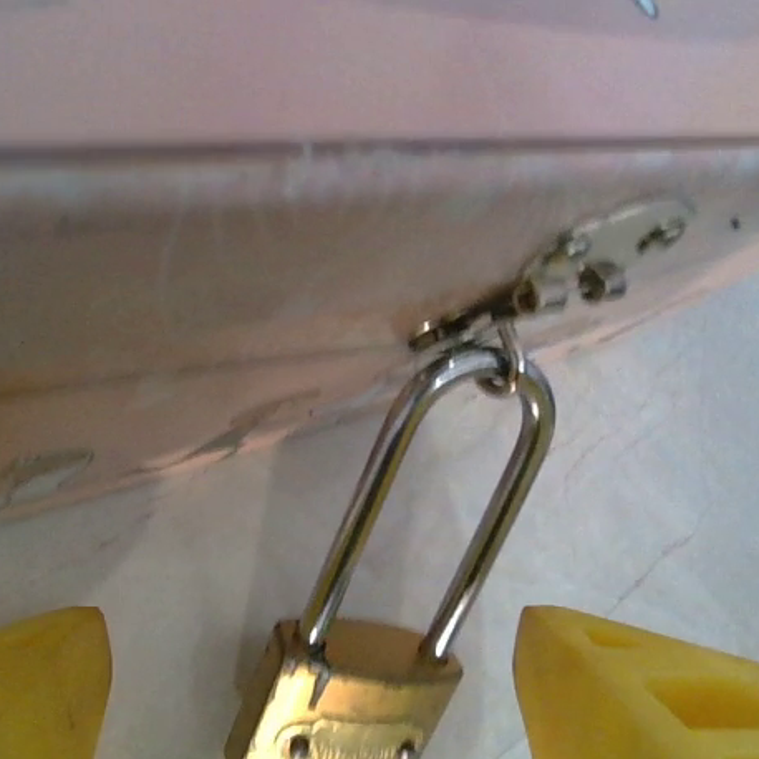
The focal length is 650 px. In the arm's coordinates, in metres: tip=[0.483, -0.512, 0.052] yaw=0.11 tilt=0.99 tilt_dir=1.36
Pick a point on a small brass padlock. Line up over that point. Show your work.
Small brass padlock: at (342, 721)
Going straight down, the gripper lands at: (312, 642)
Gap right in the image ~ 0.005 m
Gap up in the image ~ -0.011 m
Image right, in the arm's axes = (cos(yaw), sin(yaw)) = (cos(0.11), sin(0.11)) = (0.994, 0.110)
Image up, in the arm's axes = (-sin(yaw), cos(yaw)) = (-0.110, 0.994)
Move = gap right * image right + gap up * image up = 0.005 * (0.994, 0.110) + (-0.011) * (-0.110, 0.994) = (0.006, -0.010) m
Target = tip + move = (0.483, -0.512) + (0.006, -0.010) = (0.489, -0.522) m
Distance to move = sqrt(0.006**2 + (-0.010)**2) = 0.012 m
Lined up to begin with (within 0.02 m)? 0.012 < 0.02, so yes
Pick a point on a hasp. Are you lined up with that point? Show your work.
Hasp: at (582, 270)
Going straight down, the gripper lands at: (312, 642)
Gap right in the image ~ 0.008 m
Gap up in the image ~ 0.032 m
Image right, in the arm's axes = (cos(yaw), sin(yaw)) = (cos(0.11), sin(0.11)) = (0.994, 0.110)
Image up, in the arm's axes = (-sin(yaw), cos(yaw)) = (-0.110, 0.994)
Move = gap right * image right + gap up * image up = 0.008 * (0.994, 0.110) + 0.032 * (-0.110, 0.994) = (0.004, 0.033) m
Target = tip + move = (0.483, -0.512) + (0.004, 0.033) = (0.487, -0.479) m
Distance to move = sqrt(0.004**2 + 0.033**2) = 0.033 m
Lined up (within 0.02 m)? 0.033 >= 0.02, so no
